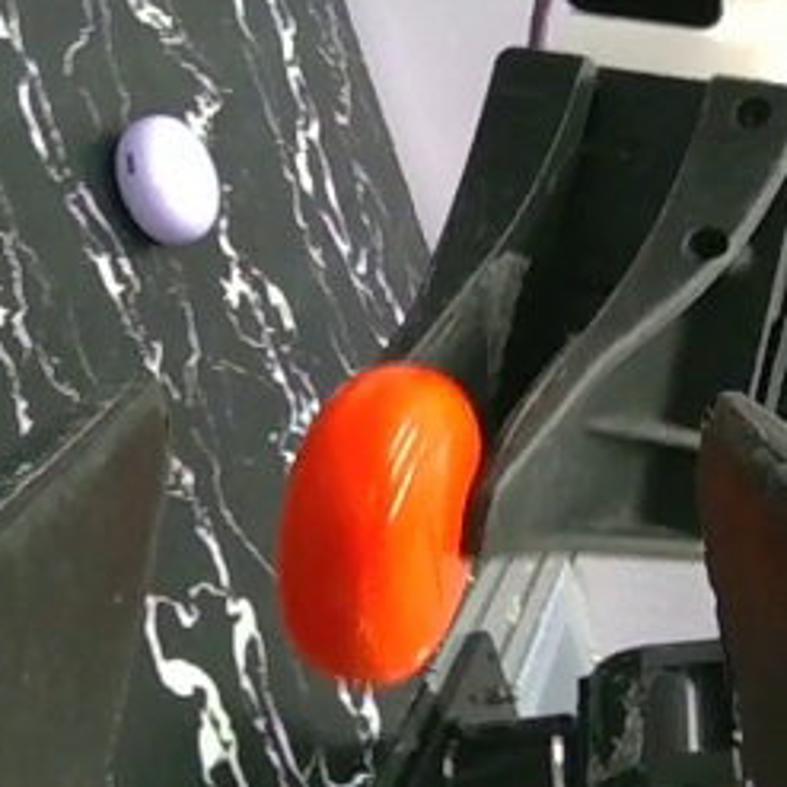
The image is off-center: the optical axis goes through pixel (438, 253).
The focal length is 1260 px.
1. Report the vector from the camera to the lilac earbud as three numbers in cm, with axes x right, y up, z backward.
-10.0, 2.7, -46.1
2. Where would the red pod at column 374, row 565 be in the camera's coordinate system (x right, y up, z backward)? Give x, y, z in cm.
-0.9, -4.5, -18.2
